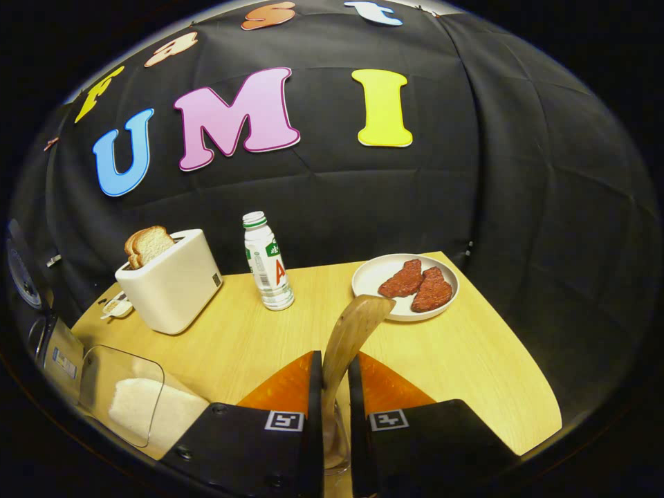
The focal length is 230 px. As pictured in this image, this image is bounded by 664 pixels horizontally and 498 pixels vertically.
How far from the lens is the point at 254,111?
45.2 cm

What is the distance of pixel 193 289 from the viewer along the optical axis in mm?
391

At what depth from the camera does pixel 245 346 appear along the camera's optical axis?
0.314 meters

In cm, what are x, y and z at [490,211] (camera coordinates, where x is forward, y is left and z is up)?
(60.6, -53.9, 15.0)

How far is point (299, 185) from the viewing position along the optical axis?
0.559m

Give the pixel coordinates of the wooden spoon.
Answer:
(350,331)

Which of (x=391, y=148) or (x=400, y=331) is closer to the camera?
(x=400, y=331)

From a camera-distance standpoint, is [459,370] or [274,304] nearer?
[459,370]

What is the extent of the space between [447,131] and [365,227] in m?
0.451

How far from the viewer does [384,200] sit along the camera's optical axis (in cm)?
60.5

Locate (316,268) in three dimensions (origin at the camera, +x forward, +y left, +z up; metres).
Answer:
(0.544, 0.038, -0.055)

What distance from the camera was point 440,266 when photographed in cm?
40.5

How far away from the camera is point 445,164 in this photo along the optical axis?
1.889 feet

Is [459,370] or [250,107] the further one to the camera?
[250,107]

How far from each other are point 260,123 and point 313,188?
25.6cm

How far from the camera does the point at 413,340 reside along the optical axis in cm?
28.9

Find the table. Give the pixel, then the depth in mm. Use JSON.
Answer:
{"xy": [478, 366], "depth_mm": 211}

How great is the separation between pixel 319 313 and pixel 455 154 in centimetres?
65.7

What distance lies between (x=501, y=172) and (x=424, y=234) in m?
0.377
